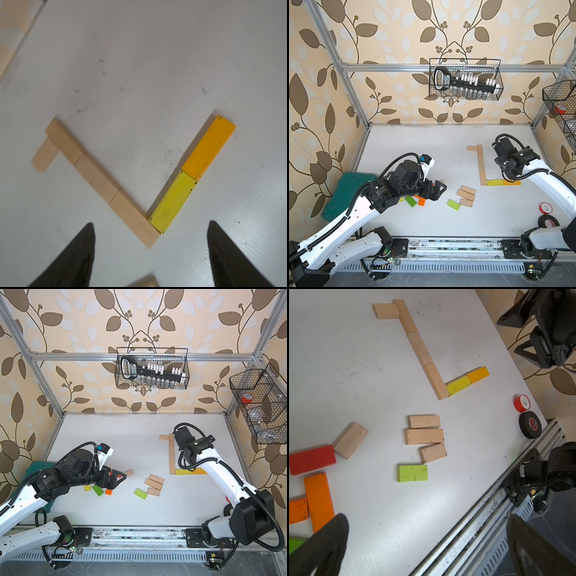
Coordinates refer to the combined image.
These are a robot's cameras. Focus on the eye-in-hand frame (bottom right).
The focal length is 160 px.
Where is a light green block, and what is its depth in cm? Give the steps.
Pixel: (412, 473)
Endpoints: (397, 473), (427, 473)
Span in pixels = 427 − 397 = 30 px
Physical span ≈ 6.1 cm
Depth = focal length × physical span ÷ span in pixels = 160 × 6.1 ÷ 30 = 32.5 cm
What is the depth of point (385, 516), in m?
0.29
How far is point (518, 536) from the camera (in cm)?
8.3
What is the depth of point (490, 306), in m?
0.65
